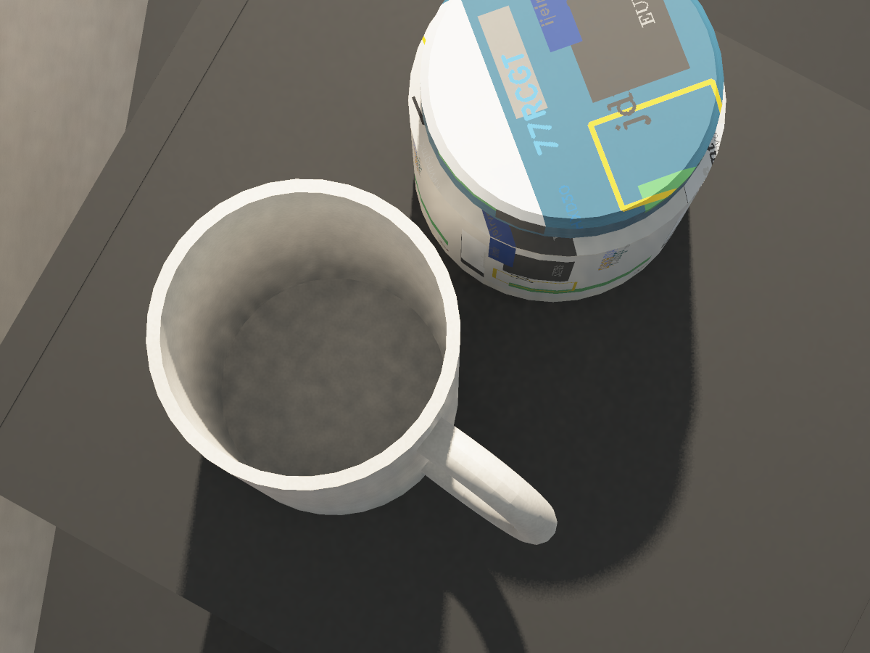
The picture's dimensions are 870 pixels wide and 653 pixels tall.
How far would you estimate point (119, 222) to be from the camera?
528 millimetres

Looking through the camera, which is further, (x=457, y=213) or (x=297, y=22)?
(x=297, y=22)

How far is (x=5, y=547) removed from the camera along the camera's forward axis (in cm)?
107.6

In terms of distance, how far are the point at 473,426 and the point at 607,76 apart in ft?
0.406

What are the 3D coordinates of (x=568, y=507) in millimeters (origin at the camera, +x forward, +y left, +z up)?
(515, -37, -50)

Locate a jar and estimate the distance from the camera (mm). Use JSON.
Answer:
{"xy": [562, 136], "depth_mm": 433}

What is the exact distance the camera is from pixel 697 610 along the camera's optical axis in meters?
0.510

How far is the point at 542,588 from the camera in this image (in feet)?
1.678

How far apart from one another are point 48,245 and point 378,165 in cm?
58.4

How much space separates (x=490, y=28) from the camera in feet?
1.434

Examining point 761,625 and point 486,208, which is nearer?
point 486,208

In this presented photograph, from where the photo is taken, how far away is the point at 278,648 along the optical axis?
51.0 cm

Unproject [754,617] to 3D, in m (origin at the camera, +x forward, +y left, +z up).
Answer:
(0.510, -0.088, -0.080)

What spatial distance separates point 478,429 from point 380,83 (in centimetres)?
10.3

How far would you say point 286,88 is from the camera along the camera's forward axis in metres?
0.533

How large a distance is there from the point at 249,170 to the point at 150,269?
4.0cm

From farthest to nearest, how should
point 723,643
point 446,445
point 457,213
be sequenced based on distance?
point 723,643 → point 457,213 → point 446,445

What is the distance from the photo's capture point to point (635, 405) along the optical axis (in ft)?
1.702
